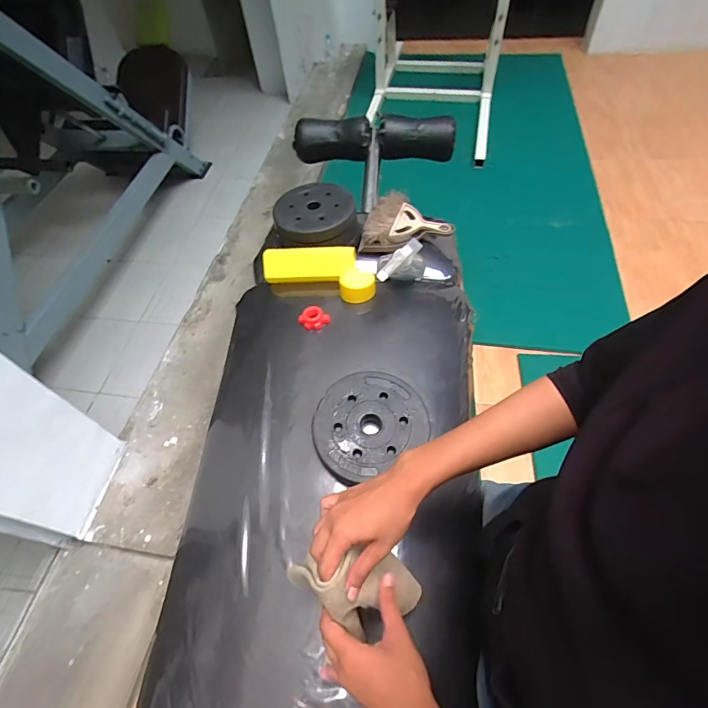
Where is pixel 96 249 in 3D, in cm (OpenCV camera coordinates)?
(-130.5, -53.3, 211.1)

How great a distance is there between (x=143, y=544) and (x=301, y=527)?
783 mm

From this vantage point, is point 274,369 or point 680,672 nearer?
point 680,672

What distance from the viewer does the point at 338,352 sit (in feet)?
2.315

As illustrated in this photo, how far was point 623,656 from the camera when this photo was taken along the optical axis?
0.195 meters

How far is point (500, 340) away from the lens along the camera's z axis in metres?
1.977

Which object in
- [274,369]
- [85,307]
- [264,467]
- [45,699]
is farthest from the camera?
[85,307]

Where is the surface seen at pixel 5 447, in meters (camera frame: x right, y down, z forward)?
(-0.753, 0.202, 0.898)

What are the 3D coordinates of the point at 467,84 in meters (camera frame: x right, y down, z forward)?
(0.594, -1.415, 2.186)

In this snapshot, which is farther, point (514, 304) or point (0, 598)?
point (514, 304)

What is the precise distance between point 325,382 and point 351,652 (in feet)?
1.265

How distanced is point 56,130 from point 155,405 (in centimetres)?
176.3

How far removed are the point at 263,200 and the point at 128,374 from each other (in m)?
1.001

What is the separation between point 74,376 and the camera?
1.764m

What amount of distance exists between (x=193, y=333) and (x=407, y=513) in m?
1.324

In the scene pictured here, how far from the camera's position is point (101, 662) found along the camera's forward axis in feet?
3.355

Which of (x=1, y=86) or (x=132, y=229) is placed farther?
(x=132, y=229)

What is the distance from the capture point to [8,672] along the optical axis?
3.282 feet

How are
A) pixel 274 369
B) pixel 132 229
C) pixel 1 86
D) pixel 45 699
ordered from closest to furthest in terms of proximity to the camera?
pixel 274 369 → pixel 45 699 → pixel 1 86 → pixel 132 229

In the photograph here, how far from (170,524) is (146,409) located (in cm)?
39.7

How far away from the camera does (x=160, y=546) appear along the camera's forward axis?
112.2cm

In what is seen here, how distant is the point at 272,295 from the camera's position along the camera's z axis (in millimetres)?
819

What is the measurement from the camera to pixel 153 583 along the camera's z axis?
109.6 centimetres
